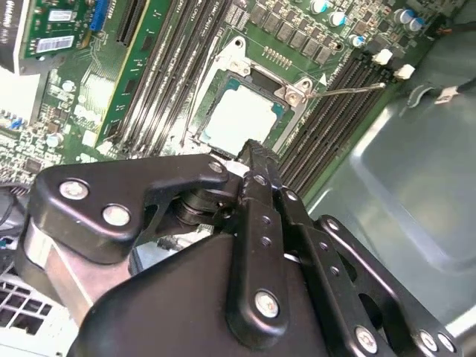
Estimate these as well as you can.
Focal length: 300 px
To slide the cpu horizontally in the image until it touches the thin locking lever, which way does the cpu move, left or right? Format: JSON
Answer:
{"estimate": "right"}
After flipping this image so top swaps with bottom, is the thin locking lever on the left or right? Format: JSON
Answer:
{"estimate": "right"}
